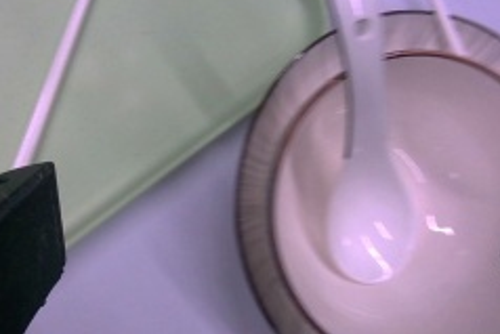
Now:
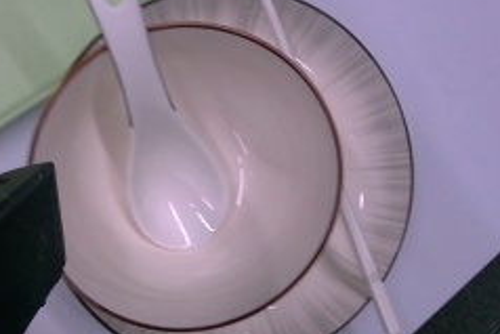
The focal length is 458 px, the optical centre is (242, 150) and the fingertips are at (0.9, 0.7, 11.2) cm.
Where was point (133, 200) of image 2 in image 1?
[332, 233]
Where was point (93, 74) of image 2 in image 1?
[323, 105]
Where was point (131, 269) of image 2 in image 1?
[325, 297]
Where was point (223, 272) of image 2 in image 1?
[410, 310]
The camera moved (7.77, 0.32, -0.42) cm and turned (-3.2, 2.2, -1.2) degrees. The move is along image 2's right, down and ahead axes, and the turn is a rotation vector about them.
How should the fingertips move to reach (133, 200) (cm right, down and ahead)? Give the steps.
Same point in image 1: (332, 233)
Lens distortion: small
With the camera's turn undone = (332, 233) rotated by (3.2, -2.2, 1.2) degrees = (312, 208)
Disparity in x = 312 - 133 = 179 px
Pixels from centre = 312 - 242 = 70 px
Depth = (focal length · move right - pixels from centre · move ahead) / disparity = (458 · 7.77 - 70 · (-0.42)) / 179 = (3558.66 - (-29.4)) / 179 = 3588.06 / 179 = 20.0 cm
Right of the camera = (x - centre x) · depth / focal length = (133 - 242) · 20.0 / 458 = -4.8 cm
Down from the camera = (y - centre y) · depth / focal length = (200 - 150) · 20.0 / 458 = 2.2 cm
Offset = (right, down, depth) - fingertips = (-4.8, 2.2, 20.0) - (0.9, 0.7, 11.2) = (-5.7, 1.5, 8.8) cm
Would the fingertips close on that exact spot? no
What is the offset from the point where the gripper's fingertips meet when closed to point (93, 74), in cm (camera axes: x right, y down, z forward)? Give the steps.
Same point in image 1: (323, 105)
Lens distortion: small
With the camera's turn undone = (323, 105) rotated by (3.2, -2.2, 1.2) degrees = (307, 81)
Disparity in x = 307 - 93 = 214 px
Pixels from centre = 307 - 242 = 65 px
Depth = (focal length · move right - pixels from centre · move ahead) / disparity = (458 · 7.77 - 65 · (-0.42)) / 214 = (3558.66 - (-27.3)) / 214 = 3585.96 / 214 = 16.8 cm
Right of the camera = (x - centre x) · depth / focal length = (93 - 242) · 16.8 / 458 = -5.5 cm
Down from the camera = (y - centre y) · depth / focal length = (74 - 150) · 16.8 / 458 = -2.8 cm
Offset = (right, down, depth) - fingertips = (-5.5, -2.8, 16.8) - (0.9, 0.7, 11.2) = (-6.4, -3.5, 5.6) cm
Would the fingertips close on that exact spot? no
